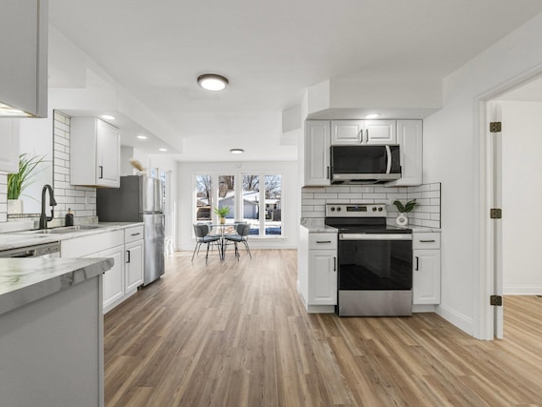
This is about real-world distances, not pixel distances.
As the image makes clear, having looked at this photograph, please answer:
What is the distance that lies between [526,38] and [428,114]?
1.12m

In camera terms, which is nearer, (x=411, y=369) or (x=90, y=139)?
(x=411, y=369)

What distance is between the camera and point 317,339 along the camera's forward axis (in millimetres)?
2475

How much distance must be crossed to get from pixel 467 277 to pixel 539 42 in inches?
72.5

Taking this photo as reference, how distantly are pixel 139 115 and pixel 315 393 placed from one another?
10.7ft

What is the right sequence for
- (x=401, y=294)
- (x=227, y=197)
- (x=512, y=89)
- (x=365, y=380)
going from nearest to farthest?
(x=365, y=380) → (x=512, y=89) → (x=401, y=294) → (x=227, y=197)

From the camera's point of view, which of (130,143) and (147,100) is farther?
(130,143)

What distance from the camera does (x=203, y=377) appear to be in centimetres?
190

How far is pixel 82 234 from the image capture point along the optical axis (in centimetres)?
255

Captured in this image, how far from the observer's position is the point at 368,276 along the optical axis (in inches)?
119

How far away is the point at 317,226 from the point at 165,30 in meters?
2.35

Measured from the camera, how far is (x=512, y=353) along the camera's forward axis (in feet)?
7.44

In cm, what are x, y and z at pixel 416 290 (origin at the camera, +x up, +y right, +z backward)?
(-88, 148, -305)

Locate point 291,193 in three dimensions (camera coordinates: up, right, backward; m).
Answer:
(0.25, 0.51, -7.69)

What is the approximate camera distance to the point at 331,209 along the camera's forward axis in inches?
142

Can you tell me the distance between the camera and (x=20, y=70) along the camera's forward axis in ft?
2.45

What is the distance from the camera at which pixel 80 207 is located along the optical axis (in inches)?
136

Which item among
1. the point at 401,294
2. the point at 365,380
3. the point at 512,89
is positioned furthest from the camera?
the point at 401,294

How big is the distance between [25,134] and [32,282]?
2879mm

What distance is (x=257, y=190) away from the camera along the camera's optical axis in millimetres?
7694

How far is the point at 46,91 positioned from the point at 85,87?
6.95ft

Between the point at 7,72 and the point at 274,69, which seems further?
the point at 274,69

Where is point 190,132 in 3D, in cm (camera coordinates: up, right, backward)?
(117, -132, -481)
